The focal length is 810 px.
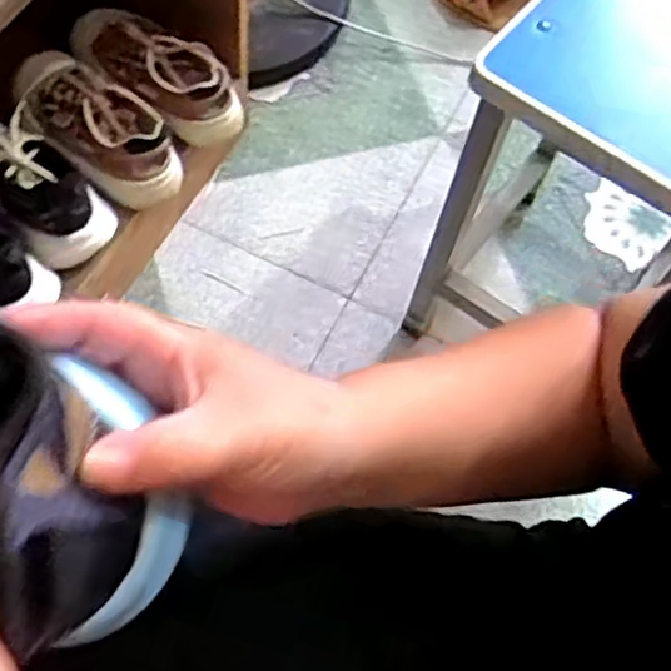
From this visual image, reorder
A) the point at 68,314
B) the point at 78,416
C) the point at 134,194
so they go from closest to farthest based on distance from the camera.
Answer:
the point at 78,416 < the point at 68,314 < the point at 134,194

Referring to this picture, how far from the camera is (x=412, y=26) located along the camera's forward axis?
1246mm

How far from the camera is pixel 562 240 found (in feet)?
3.52

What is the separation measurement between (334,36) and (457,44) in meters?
0.20

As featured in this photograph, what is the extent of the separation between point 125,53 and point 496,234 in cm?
51.0

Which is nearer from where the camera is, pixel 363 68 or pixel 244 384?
pixel 244 384

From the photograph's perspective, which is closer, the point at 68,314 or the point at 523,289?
the point at 68,314

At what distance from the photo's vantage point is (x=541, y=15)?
0.61 meters

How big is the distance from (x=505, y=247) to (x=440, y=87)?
0.909 feet

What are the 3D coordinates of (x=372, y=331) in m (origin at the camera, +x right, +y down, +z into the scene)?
(0.044, -0.006, 0.977)

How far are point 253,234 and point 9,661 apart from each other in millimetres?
862

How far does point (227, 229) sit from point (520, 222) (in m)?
0.38

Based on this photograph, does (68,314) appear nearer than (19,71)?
Yes

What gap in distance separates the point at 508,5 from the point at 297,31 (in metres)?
0.32

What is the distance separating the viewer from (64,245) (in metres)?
0.82

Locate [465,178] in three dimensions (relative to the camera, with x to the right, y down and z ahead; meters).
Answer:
(0.129, -0.157, 0.804)

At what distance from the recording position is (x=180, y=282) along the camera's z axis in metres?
0.98

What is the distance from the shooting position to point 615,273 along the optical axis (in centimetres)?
105.3

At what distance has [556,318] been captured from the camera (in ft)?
1.42

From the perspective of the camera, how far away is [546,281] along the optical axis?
1.04 metres

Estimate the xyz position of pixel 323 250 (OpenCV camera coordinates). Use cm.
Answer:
(-1.5, -10.7, 101.7)

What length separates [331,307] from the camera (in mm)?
982

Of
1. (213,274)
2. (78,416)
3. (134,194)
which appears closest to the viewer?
(78,416)
